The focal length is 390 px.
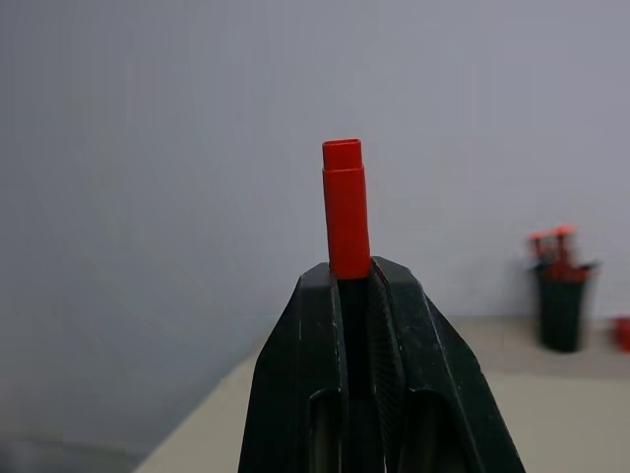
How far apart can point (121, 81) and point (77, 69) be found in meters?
0.115

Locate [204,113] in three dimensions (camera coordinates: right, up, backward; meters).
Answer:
(-0.227, 0.263, -0.801)

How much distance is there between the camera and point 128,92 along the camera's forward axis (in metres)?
0.821

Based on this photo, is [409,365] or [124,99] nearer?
[409,365]

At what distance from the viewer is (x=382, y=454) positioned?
71mm

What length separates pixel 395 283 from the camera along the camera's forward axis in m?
0.078

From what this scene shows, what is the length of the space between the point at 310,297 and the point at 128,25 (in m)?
0.937

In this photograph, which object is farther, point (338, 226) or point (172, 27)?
point (172, 27)

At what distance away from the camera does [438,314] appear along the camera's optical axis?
7.1 cm

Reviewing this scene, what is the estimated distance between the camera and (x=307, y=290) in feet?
0.259

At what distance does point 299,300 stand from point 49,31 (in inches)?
42.16

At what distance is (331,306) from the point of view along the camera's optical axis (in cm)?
7.2

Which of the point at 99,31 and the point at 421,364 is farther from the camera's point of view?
the point at 99,31

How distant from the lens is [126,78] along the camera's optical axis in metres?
0.815

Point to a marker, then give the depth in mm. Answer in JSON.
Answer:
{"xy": [345, 208], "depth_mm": 88}

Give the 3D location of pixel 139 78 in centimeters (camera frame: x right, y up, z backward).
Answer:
(-36.8, 34.3, -81.0)

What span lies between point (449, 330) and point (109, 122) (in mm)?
950

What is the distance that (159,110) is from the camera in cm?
81.7
